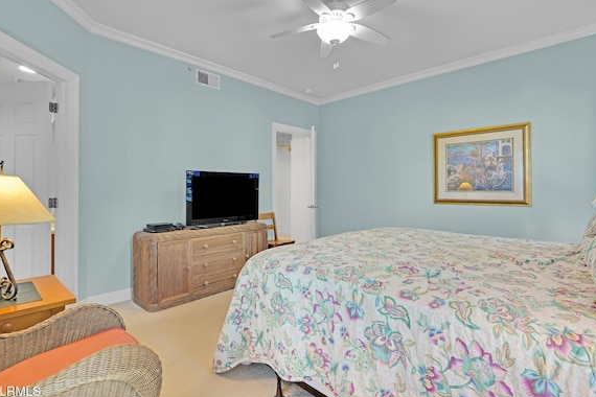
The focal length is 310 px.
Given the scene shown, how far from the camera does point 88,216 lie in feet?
9.60

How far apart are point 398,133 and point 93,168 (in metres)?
3.69

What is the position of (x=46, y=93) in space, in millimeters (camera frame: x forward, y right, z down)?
(2716, -2233, -934)

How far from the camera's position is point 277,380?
1765 mm

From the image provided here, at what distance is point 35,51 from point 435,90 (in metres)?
4.12

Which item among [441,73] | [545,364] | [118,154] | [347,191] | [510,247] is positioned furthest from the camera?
[347,191]

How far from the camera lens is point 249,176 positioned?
3.99m

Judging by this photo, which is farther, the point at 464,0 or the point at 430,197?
the point at 430,197

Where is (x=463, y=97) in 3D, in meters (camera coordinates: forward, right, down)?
(3.80, 2.00, -1.22)

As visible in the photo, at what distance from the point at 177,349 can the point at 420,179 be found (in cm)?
339

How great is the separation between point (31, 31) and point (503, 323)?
10.7ft

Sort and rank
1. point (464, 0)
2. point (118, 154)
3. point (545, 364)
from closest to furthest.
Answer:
point (545, 364) < point (464, 0) < point (118, 154)

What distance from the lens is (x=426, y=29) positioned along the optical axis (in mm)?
3002

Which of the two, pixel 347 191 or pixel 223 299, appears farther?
pixel 347 191

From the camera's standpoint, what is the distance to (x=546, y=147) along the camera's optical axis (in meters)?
3.26

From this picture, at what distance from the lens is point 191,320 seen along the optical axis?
9.26ft

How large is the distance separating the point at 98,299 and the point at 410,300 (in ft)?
9.88

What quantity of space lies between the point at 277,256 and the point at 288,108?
11.6 feet

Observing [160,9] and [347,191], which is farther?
[347,191]

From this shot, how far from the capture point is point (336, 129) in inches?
203

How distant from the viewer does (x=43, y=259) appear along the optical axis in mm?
2838

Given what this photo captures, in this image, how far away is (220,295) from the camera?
3.51 m

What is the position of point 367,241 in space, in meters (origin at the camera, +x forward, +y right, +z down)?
(2.34, 0.51, 0.32)
